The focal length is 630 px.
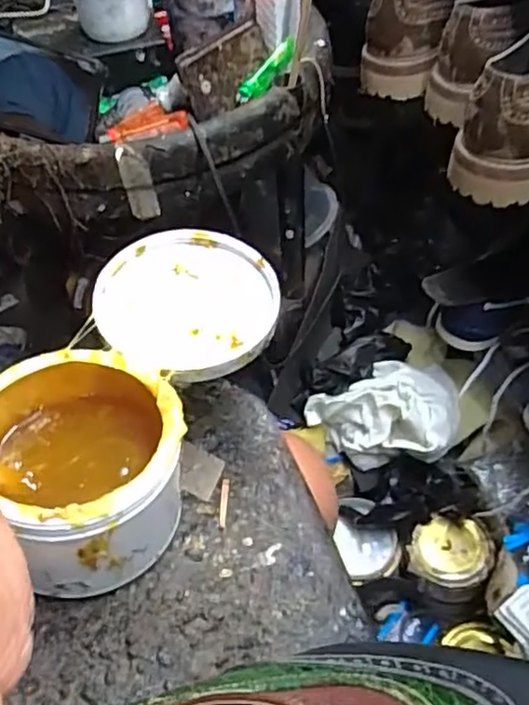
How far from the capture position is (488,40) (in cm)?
53.5

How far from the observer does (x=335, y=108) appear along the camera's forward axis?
101.0 cm

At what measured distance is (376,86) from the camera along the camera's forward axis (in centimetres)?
63.4

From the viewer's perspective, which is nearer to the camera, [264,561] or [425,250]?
[264,561]

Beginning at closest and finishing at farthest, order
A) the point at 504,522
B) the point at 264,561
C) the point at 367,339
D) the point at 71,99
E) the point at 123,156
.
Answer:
the point at 264,561 < the point at 123,156 < the point at 504,522 < the point at 367,339 < the point at 71,99

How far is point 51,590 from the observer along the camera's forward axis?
1.044ft

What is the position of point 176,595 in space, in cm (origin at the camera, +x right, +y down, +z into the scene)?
(-4.7, 12.9, 33.5)

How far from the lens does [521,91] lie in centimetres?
44.9

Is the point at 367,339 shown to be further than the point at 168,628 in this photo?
Yes

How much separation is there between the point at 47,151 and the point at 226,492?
13.26 inches

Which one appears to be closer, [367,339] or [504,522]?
[504,522]

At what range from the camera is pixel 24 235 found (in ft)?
2.025

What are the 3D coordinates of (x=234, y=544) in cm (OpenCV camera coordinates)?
(-1.7, 11.0, 36.3)

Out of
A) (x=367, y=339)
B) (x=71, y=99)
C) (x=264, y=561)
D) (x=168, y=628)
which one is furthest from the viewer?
(x=71, y=99)

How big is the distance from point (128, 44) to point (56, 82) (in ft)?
1.469

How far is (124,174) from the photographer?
541 mm

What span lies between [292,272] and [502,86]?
0.335 m

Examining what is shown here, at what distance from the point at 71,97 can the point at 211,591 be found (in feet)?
2.825

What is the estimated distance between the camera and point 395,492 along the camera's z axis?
0.736m

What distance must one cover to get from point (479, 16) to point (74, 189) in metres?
0.370

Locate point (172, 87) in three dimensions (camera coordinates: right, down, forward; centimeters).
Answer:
(-8.2, -23.6, 56.5)

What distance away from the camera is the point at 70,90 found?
96.3 centimetres

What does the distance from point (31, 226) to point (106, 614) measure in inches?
15.88
